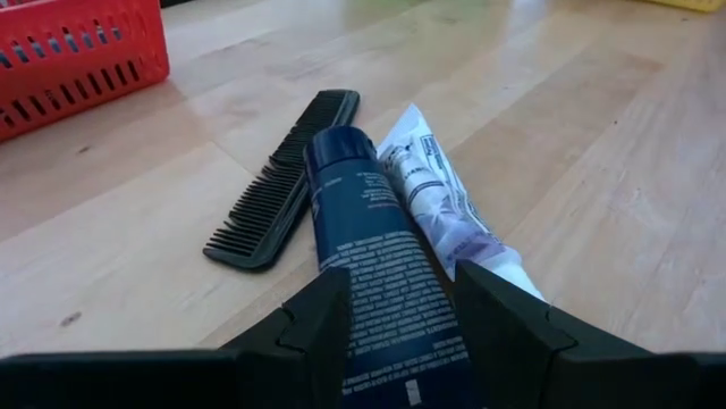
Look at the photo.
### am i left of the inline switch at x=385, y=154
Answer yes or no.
no inline switch in this image

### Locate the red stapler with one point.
not found

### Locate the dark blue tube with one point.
x=369, y=227

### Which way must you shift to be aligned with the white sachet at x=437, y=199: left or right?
right

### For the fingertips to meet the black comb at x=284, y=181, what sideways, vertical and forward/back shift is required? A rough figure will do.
2 inches to the left; 0 inches up; 2 inches forward

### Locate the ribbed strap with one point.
not in frame

